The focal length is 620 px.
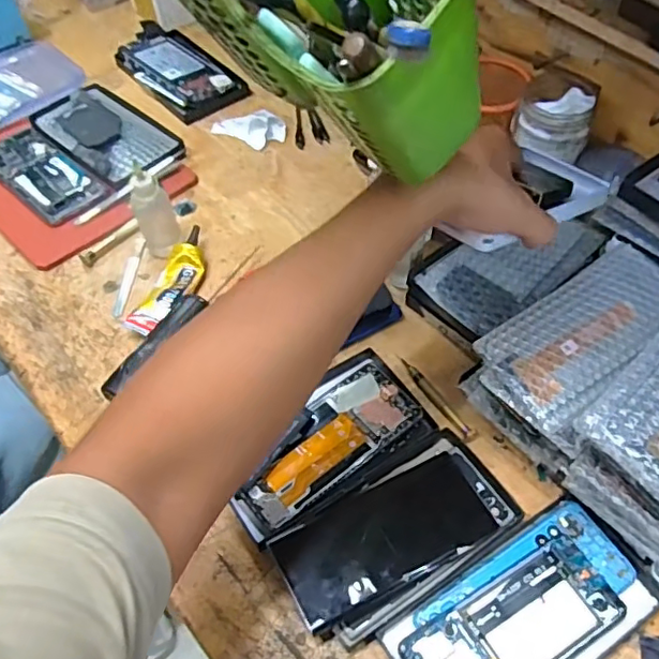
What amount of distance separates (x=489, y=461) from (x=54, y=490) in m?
0.341

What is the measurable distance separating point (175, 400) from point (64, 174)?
1.601 feet

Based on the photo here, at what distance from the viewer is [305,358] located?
0.347 metres

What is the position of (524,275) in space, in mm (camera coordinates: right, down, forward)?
(176, -45, 550)

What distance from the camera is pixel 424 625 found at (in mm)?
410

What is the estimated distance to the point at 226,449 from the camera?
32.2cm

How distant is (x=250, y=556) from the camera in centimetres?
45.8

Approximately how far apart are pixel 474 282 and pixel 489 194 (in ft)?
0.516

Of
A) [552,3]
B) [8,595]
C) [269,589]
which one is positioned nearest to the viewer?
[8,595]

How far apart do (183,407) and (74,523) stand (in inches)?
2.96

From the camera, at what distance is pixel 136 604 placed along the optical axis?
0.825 ft

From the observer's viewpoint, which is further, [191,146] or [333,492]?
[191,146]

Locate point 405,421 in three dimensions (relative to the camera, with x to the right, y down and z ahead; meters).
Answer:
(0.064, 0.079, 0.505)

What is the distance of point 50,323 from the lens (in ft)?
1.995

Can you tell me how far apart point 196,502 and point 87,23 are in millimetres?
812

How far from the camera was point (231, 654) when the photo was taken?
414mm

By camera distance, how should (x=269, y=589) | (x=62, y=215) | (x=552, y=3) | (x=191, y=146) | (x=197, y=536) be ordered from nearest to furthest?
(x=197, y=536), (x=269, y=589), (x=552, y=3), (x=62, y=215), (x=191, y=146)

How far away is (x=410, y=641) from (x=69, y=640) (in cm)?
25.8

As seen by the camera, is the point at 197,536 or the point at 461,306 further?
the point at 461,306

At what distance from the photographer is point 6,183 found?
70.6cm

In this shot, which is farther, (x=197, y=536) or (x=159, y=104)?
(x=159, y=104)

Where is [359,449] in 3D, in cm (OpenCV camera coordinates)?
(2.6, 10.1, 49.6)

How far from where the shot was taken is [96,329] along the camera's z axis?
0.600m
